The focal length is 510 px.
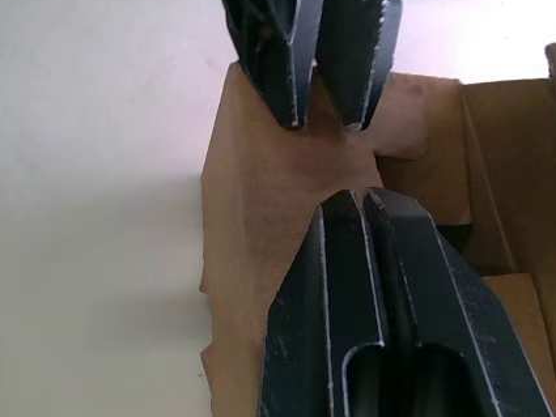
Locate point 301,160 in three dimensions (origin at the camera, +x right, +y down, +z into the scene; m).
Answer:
(0.005, -0.010, 0.112)

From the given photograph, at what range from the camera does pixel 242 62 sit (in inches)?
4.36

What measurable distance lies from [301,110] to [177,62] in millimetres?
92

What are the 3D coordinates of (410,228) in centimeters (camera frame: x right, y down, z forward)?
(2.0, 0.3, 7.6)

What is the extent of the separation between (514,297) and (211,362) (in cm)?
8.0

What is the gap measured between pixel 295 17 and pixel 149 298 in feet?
0.301

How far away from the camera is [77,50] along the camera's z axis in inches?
6.88

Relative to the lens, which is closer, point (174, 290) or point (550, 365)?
point (550, 365)

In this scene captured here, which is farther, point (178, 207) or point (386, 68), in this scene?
point (178, 207)

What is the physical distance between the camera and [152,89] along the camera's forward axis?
176mm

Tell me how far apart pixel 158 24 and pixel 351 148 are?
10.6 centimetres

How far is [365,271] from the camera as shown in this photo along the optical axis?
6.8 cm

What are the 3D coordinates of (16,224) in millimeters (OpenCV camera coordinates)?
(-73, 4, 149)

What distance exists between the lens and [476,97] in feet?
0.438

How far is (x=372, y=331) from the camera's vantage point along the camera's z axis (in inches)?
2.39

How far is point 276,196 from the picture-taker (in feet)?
0.350

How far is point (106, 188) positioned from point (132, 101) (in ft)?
0.107

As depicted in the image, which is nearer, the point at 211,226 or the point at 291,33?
the point at 291,33

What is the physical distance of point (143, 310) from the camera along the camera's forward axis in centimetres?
14.9

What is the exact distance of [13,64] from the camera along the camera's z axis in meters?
0.166
